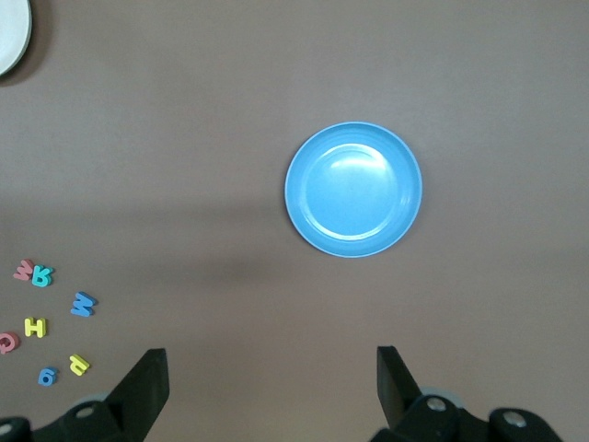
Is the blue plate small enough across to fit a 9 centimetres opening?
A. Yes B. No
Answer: B
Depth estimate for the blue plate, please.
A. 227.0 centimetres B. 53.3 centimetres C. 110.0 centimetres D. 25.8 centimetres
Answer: B
